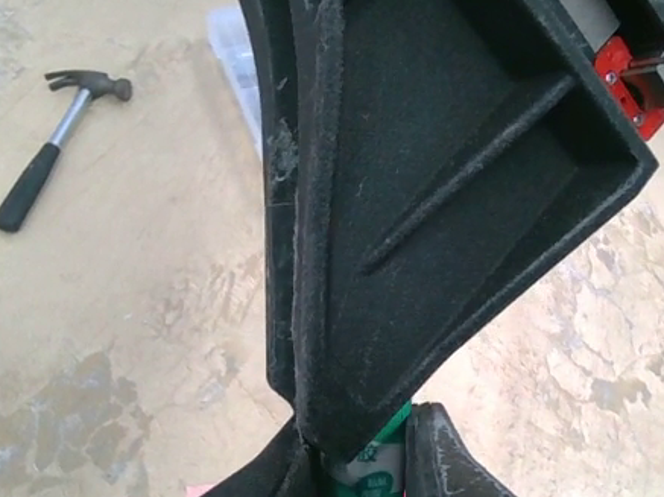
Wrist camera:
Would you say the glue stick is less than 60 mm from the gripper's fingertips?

yep

